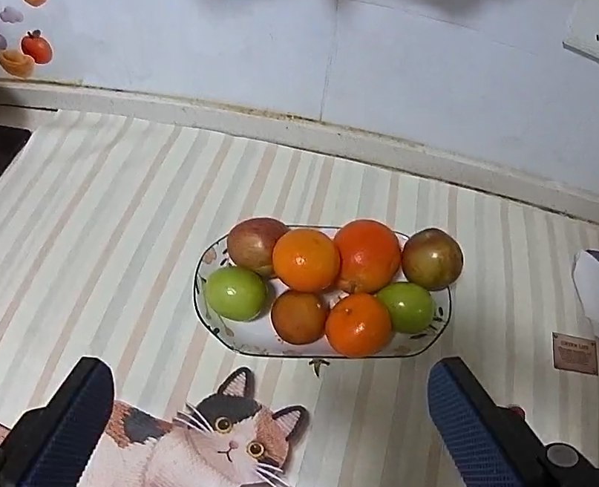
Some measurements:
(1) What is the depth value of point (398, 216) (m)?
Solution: 0.575 metres
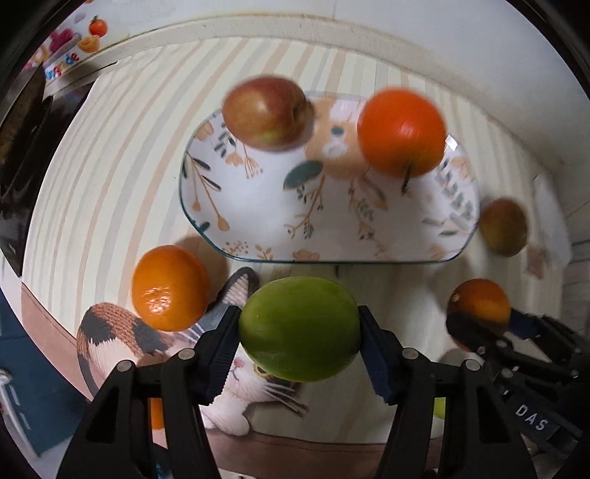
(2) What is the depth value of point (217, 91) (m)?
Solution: 0.203 metres
